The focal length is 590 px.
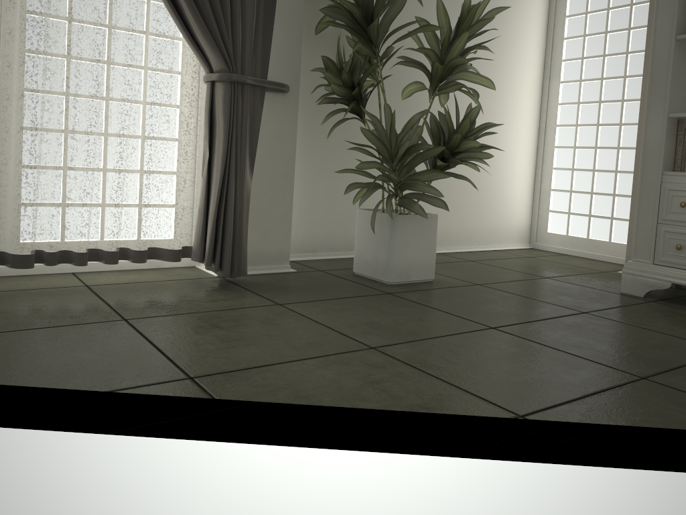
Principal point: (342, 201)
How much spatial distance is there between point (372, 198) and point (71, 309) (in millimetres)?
2110

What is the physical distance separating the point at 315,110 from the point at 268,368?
83.6 inches

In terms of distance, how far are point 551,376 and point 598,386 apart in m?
0.13

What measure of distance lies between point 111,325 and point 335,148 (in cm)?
196

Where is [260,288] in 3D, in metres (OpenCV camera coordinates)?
(-0.38, 0.40, 2.71)

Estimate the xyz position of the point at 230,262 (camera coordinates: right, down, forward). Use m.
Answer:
(-0.49, 0.27, 2.58)

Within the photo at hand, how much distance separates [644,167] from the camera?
3084 millimetres

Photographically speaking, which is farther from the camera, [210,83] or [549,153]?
[549,153]

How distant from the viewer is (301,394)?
150 cm

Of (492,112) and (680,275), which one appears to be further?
(492,112)

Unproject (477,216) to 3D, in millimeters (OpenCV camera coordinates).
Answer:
(1017, 111, 4454)

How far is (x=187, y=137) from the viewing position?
268cm

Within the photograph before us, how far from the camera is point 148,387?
58.3 inches

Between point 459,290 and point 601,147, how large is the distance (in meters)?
2.13

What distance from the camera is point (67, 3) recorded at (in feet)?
7.79

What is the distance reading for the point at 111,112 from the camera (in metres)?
2.55

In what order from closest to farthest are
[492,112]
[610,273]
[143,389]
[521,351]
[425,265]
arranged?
[143,389] < [521,351] < [425,265] < [610,273] < [492,112]

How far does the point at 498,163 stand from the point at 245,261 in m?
2.47

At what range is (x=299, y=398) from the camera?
1.47 meters

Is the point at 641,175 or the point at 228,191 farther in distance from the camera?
the point at 641,175

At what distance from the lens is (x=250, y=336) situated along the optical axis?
1.96m

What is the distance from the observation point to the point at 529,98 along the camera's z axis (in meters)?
4.68

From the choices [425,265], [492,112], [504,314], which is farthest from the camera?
[492,112]
